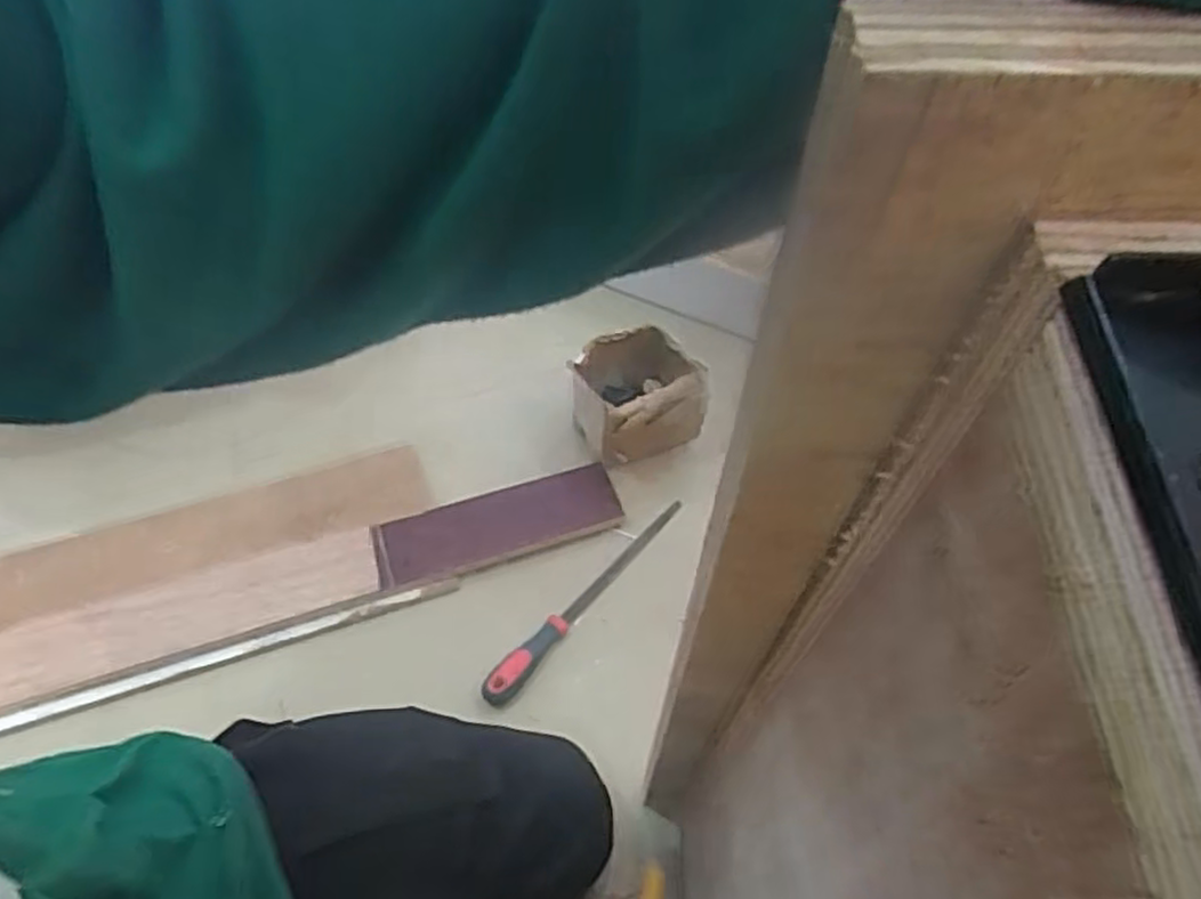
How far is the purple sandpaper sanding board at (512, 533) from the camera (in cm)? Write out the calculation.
Edges: (377, 564), (617, 494)
Real span ~ 27.8 cm
Span in pixels = sqrt((617 - 377)**2 + (564 - 494)**2) = 250 px
Focal length ~ 800 px
Depth = focal length * real span / span in pixels = 800 * 27.8 / 250 = 89.0 cm
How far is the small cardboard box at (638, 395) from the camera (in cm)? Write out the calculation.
Edges: (640, 326), (640, 460)
Real span ~ 15.9 cm
Span in pixels = 460 - 326 = 134 px
Depth = focal length * real span / span in pixels = 800 * 15.9 / 134 = 94.9 cm
